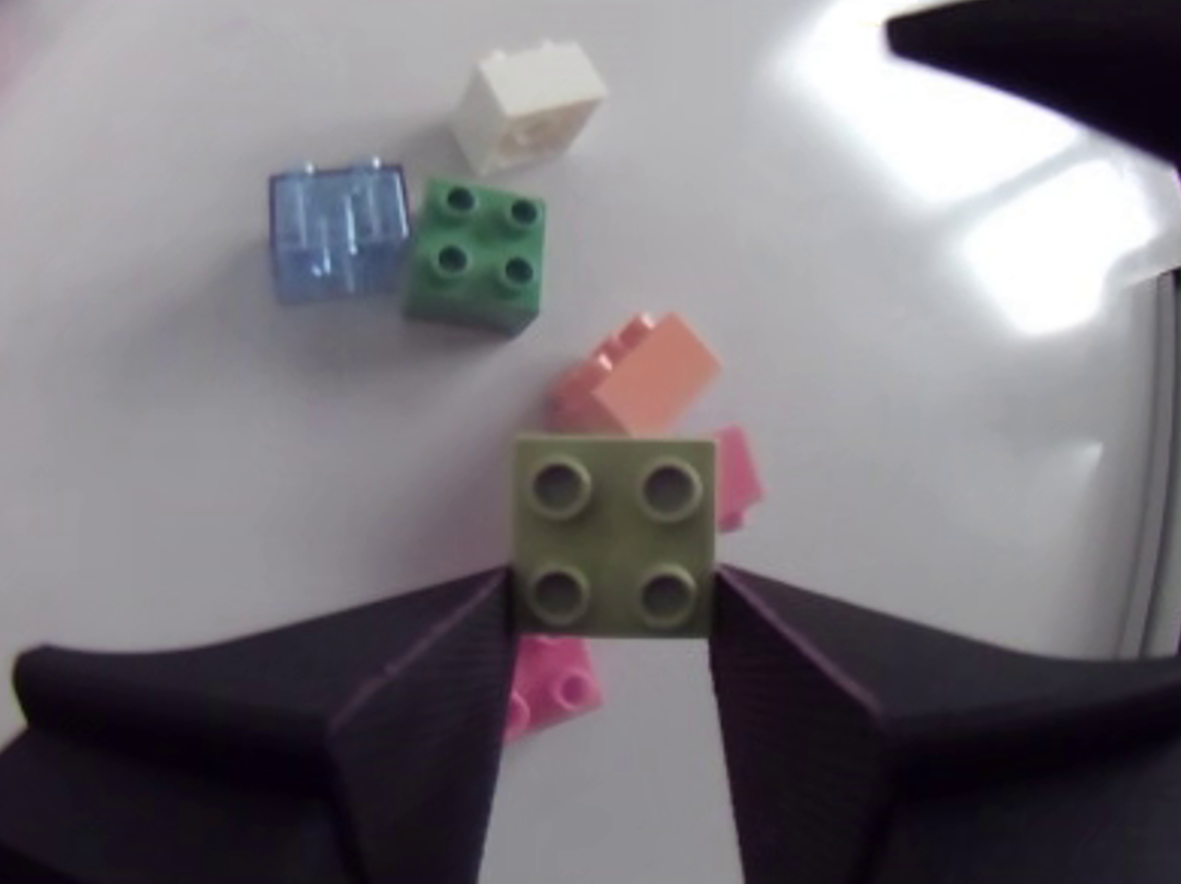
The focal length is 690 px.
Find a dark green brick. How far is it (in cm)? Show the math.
Pixel: (476, 252)
Endpoints: (410, 244), (541, 268)
Apparent size = sqrt((541 - 410)^2 + (268 - 244)^2) = 133 px
True size ≈ 3.2 cm
Depth = focal length * true size / apparent size = 690 * 3.2 / 133 = 16.6 cm
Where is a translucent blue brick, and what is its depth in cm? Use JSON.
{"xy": [340, 225], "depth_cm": 13.8}
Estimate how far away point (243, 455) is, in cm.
14.5
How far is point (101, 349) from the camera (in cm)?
13.4
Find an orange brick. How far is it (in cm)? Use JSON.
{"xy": [640, 376], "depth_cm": 15.6}
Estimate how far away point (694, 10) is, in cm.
23.8
